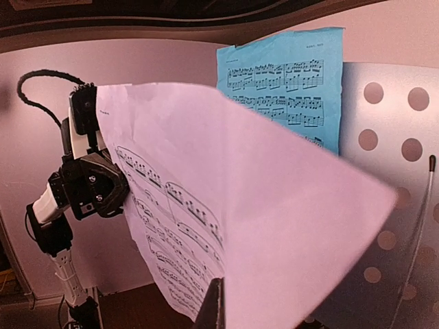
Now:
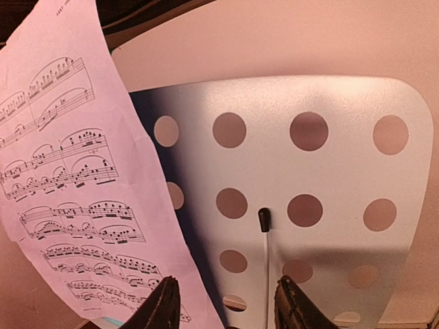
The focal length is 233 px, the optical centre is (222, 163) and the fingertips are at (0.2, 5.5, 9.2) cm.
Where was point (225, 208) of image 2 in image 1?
[407, 152]
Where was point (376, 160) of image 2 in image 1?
out of view
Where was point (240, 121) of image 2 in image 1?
[426, 94]
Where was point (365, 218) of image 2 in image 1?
out of view
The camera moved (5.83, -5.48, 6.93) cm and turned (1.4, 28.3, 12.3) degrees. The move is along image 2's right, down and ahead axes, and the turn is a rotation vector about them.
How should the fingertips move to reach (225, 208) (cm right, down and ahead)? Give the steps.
In image 1: (407, 152)
Lens distortion: too large to triangulate
Depth by eye ≈ 13.9 cm
Right of the camera = (x - centre x) · depth / focal length = (225 - 222) · 13.9 / 233 = 0.2 cm
Down from the camera = (y - centre y) · depth / focal length = (208 - 163) · 13.9 / 233 = 2.7 cm
Offset = (right, down, depth) - fingertips = (0.2, 2.7, 13.9) - (0.2, 5.5, 9.2) = (0.0, -2.8, 4.7) cm
Would the fingertips close on that exact spot? no
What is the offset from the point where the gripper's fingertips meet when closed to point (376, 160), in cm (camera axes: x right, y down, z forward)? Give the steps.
In image 1: out of view, so can't triangulate
Depth by eye ≈ 9.9 cm
Right of the camera ≈ 7.7 cm
Down from the camera ≈ -0.2 cm
Offset = (right, down, depth) - fingertips = (7.7, -0.2, 9.9) - (0.2, 5.5, 9.2) = (7.5, -5.7, 0.7) cm
Would the fingertips close on that exact spot? no
